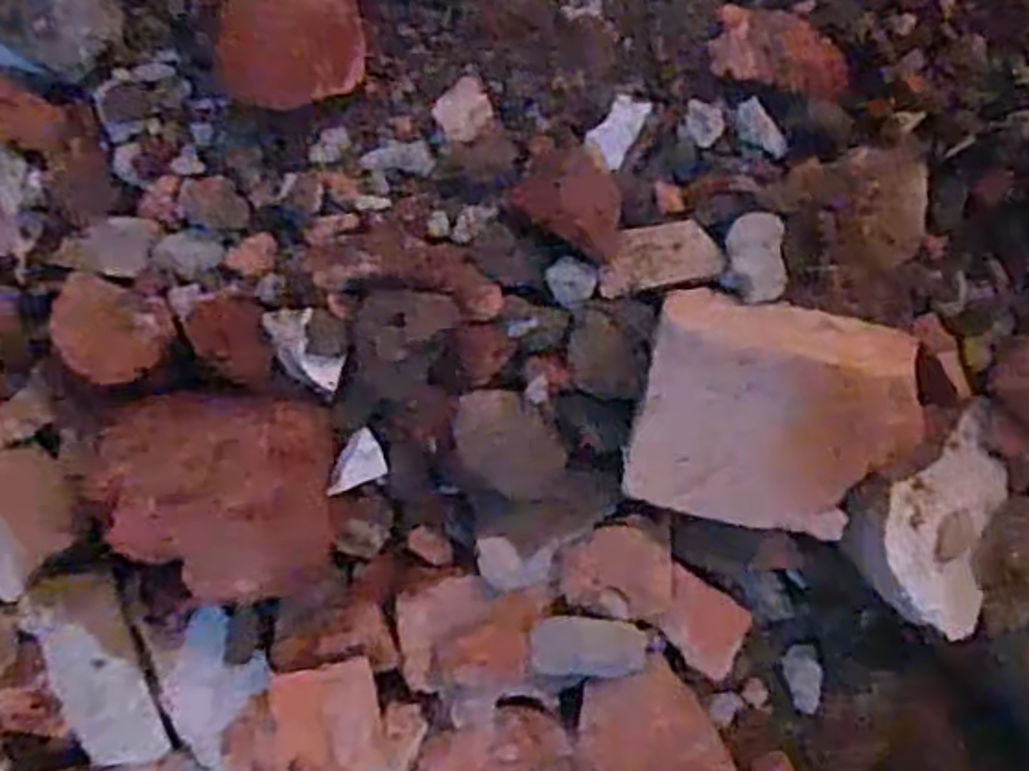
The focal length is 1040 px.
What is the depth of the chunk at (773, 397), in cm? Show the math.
Edges: (646, 377), (924, 440)
True span ≈ 12.1 cm
Apparent span = √((924 − 646)² + (440 − 377)²) = 285 px
Distance = focal length × true span / apparent span = 1040 × 12.1 / 285 = 44.2 cm
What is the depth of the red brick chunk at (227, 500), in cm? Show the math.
Edges: (88, 492), (330, 492)
True span ≈ 10.2 cm
Apparent span = 330 − 88 = 242 px
Distance = focal length × true span / apparent span = 1040 × 10.2 / 242 = 43.8 cm
